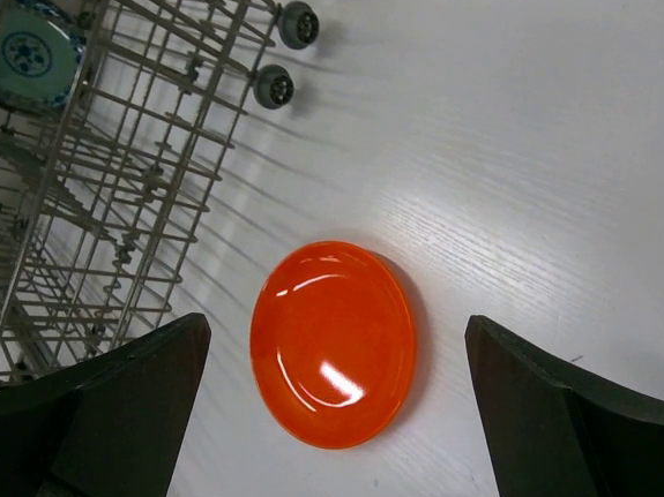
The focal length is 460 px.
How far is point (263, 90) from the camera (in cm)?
36.5
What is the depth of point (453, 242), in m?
0.301
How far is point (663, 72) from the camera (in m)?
0.242
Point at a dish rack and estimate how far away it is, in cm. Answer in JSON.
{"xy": [61, 272], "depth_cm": 59.7}
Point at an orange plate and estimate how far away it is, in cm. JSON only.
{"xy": [334, 338], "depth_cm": 34.1}
